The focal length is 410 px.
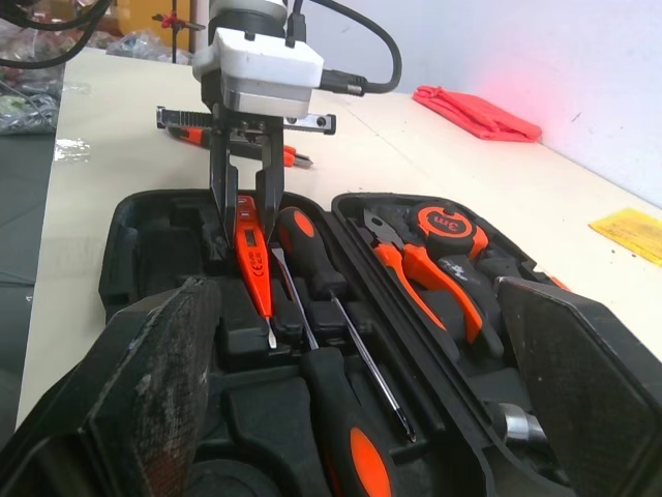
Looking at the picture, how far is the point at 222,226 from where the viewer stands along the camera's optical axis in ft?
0.847

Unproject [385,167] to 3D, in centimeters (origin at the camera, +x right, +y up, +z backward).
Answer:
(6.7, 10.0, -49.7)

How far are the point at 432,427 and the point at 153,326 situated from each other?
0.514ft

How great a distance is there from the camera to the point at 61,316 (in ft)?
0.698

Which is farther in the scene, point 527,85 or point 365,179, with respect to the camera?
point 527,85

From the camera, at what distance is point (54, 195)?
300 millimetres

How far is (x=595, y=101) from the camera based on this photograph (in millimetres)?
689

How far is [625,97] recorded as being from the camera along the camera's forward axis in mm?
650

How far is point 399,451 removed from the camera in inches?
7.03

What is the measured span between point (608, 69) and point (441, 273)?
0.629m

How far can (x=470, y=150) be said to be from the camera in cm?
64.1

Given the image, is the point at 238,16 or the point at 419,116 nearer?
the point at 238,16

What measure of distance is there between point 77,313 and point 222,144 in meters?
0.125

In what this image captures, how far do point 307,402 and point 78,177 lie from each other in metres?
0.274

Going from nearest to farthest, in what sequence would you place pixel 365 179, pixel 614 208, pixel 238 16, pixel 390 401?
1. pixel 390 401
2. pixel 238 16
3. pixel 365 179
4. pixel 614 208

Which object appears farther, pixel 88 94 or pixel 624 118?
pixel 624 118

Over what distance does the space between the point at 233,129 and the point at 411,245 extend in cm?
15.0

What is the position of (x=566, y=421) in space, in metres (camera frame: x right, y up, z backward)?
(0.042, -0.031, -0.072)

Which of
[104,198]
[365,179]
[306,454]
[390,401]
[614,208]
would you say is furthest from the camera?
[614,208]

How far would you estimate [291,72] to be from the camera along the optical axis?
0.185 metres

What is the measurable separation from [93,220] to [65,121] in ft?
0.611

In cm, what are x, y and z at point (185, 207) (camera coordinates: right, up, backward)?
(-10.1, 2.9, -28.4)

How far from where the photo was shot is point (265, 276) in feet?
0.773
